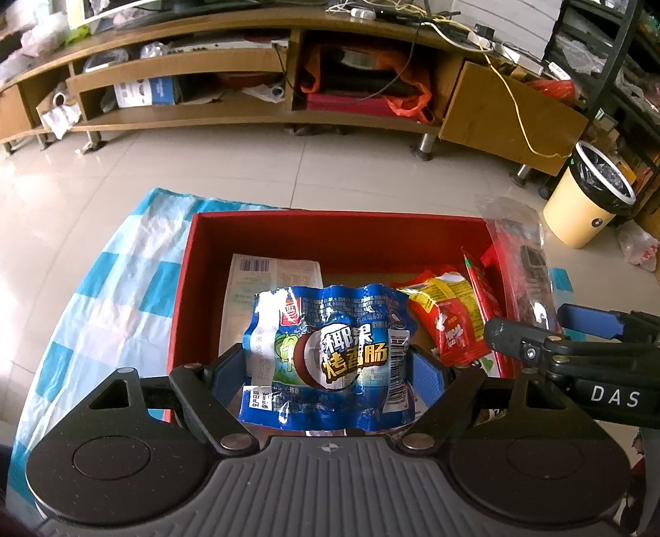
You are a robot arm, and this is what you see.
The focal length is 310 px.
<question>what is the distance from camera to the surface at column 535, row 127 minus the distance to the surface at column 484, row 430
(Unit: centimeters) Number only.</question>
<answer>56</answer>
<question>Q: distance between the surface at column 484, row 430 and the surface at column 535, row 127, in centimeters? Number only.</question>
<answer>88</answer>
<question>What distance is the surface at column 276, row 202 from the camera at, in centimeters? Number only.</question>
<answer>70</answer>
